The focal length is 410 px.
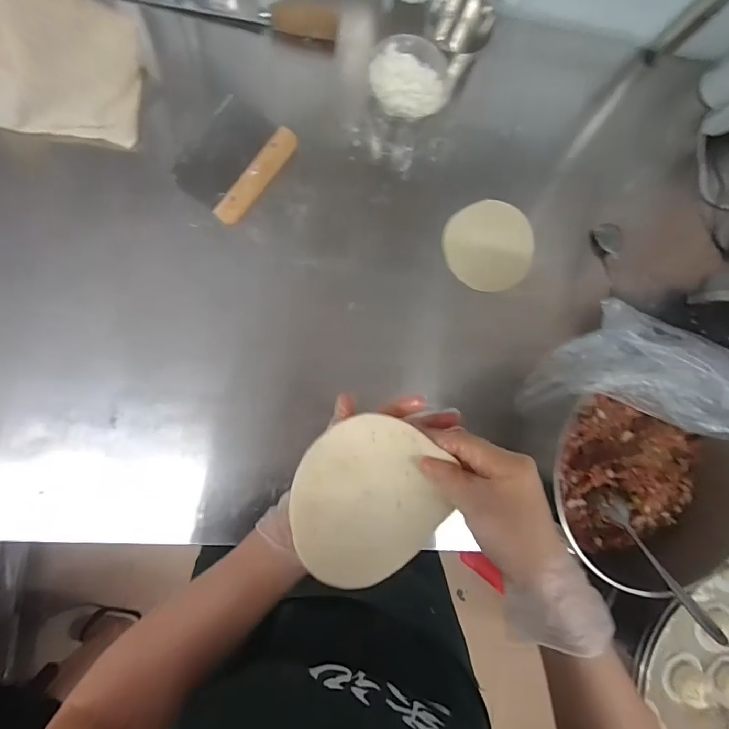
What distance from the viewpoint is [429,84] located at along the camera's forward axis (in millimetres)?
573

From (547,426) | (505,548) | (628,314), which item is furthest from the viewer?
(628,314)

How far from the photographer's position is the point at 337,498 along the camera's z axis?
316 millimetres

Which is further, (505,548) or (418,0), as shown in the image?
(418,0)

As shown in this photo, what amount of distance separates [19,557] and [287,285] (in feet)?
3.65

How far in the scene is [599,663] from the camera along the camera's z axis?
0.913 ft

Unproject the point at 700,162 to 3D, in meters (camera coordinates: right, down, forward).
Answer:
(0.547, -0.329, 0.669)

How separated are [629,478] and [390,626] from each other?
32.8 centimetres

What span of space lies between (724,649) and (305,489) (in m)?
1.07

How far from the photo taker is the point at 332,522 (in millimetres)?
313

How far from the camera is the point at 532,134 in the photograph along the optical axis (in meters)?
0.85

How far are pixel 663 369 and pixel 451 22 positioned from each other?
1.808ft

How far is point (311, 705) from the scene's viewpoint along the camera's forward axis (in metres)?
0.25

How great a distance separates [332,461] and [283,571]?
0.384 feet

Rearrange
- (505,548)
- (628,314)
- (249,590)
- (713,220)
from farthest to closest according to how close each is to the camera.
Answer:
(713,220), (628,314), (249,590), (505,548)

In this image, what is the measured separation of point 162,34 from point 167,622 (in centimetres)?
81.2

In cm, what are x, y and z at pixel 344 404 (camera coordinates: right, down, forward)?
(-1.7, 3.3, 34.0)

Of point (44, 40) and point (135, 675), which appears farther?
point (44, 40)

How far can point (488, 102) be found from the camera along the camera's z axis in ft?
2.64

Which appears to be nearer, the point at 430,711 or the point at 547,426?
the point at 430,711

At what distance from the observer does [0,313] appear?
0.61 metres

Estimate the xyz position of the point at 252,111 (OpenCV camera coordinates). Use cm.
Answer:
(-18.9, -42.9, 69.6)

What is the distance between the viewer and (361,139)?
57.9 centimetres
